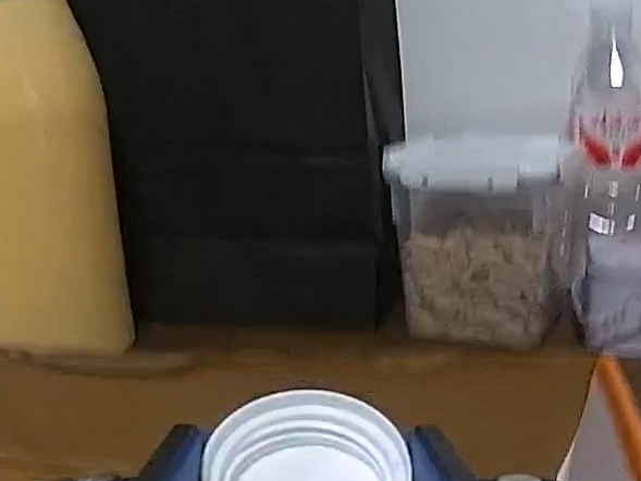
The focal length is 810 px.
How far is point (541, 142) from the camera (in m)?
0.546
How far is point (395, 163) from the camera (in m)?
0.520
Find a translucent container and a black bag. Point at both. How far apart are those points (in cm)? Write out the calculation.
Translucent container: at (477, 201), depth ≈ 50.2 cm
Black bag: at (235, 10), depth ≈ 54.4 cm
Gap across the image ≈ 20.8 cm
Depth gap = 54.4 - 50.2 = 4.2 cm
Straight-line distance = √(gap across the image² + depth gap²) = √(20.8² + 4.2²) = 21.2 cm
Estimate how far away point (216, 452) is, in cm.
12.2
